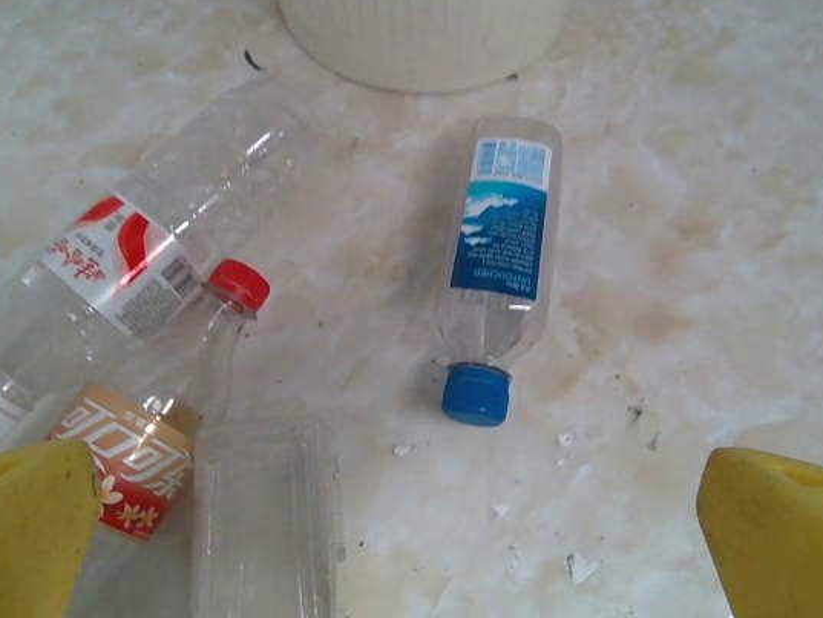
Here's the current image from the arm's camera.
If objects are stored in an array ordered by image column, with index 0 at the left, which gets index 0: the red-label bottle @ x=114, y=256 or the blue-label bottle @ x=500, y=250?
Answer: The red-label bottle
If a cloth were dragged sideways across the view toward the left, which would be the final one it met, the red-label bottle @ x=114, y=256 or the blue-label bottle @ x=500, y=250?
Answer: The red-label bottle
